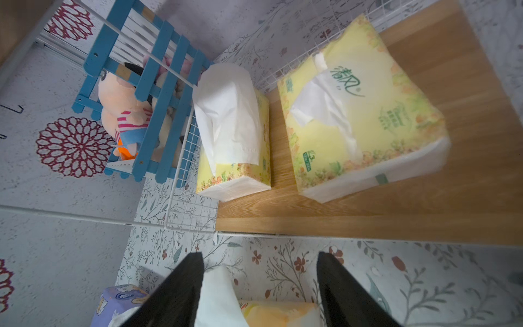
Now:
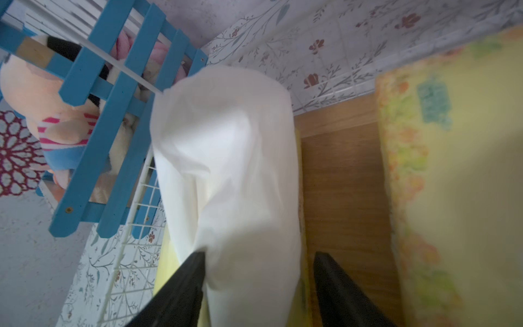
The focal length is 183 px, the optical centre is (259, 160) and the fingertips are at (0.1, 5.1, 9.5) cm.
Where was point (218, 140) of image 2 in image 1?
[221, 99]
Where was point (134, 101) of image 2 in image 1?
[173, 98]
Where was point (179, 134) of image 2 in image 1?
[205, 98]
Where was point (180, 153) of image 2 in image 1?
[205, 106]
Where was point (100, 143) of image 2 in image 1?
[155, 124]
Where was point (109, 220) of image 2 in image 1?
[162, 172]
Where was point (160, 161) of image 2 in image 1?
[197, 110]
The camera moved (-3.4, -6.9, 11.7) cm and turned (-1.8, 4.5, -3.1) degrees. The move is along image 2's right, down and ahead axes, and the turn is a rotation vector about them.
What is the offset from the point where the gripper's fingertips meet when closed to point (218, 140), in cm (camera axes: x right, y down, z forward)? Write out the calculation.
In image 1: (221, 99)
Lens distortion: small, but non-square pixels can throw off triangulation
Depth by eye: about 9.3 cm
Right of the camera = (x - centre x) * depth / focal length = (218 - 259) * 9.3 / 183 = -2.1 cm
Down from the camera = (y - centre y) * depth / focal length = (140 - 160) * 9.3 / 183 = -1.0 cm
Offset = (right, down, depth) - fingertips = (-2.1, -1.0, 9.3) - (0.1, 5.1, 9.5) = (-2.2, -6.1, -0.2) cm
Would closing now pinch that exact spot? no
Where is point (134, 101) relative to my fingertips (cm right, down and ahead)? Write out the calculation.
In image 1: (173, 98)
Lens distortion: small, but non-square pixels can throw off triangulation
Depth by eye: about 24.6 cm
Right of the camera: about -16.9 cm
Down from the camera: about -7.4 cm
Offset = (right, down, depth) - fingertips = (-16.9, -7.4, 24.6) - (0.1, 5.1, 9.5) = (-17.0, -12.5, 15.1) cm
Would closing now pinch that exact spot? no
